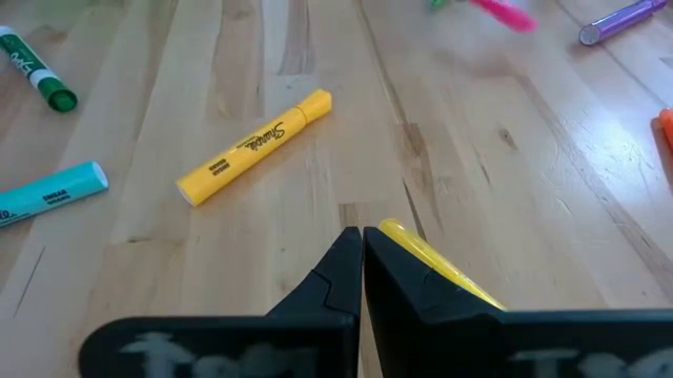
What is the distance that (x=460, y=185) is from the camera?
21.9cm

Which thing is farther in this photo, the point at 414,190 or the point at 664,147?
the point at 664,147

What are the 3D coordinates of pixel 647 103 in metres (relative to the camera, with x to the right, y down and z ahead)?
(0.249, -0.066, 0.269)

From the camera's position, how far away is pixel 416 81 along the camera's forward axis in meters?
0.280

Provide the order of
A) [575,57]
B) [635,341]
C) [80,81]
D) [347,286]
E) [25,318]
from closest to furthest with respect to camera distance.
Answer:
[635,341] → [347,286] → [25,318] → [80,81] → [575,57]

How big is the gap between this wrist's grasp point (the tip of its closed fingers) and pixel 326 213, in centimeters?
9.8

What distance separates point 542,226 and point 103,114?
30.8 centimetres

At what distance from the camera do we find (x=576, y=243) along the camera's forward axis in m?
0.197

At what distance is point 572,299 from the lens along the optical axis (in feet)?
0.583

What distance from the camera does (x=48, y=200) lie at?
19.6 cm

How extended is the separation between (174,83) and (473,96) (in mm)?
239

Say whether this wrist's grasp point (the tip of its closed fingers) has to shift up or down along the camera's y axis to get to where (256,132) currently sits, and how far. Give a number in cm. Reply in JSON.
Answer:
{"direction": "up", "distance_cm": 5.3}

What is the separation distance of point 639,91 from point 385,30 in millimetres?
219

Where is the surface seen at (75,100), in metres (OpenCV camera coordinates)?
(-0.192, -0.063, 0.251)

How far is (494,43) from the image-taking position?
31.4 centimetres

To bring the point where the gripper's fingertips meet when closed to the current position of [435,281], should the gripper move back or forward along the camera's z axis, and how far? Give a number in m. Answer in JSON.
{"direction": "back", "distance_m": 0.039}

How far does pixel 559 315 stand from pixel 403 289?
33mm

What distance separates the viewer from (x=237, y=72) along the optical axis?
0.282 meters

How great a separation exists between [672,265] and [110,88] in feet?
1.290

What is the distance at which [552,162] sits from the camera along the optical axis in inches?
9.14

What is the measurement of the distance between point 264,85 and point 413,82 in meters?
0.121

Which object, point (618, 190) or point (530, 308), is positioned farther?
point (618, 190)

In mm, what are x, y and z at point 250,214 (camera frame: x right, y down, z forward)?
(-50, 17, 204)

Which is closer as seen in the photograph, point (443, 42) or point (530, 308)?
point (530, 308)

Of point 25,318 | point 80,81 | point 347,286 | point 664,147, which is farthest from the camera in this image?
point 80,81

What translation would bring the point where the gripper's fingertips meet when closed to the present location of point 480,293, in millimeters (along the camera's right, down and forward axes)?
(64, 37, 65)

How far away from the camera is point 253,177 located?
0.220 m
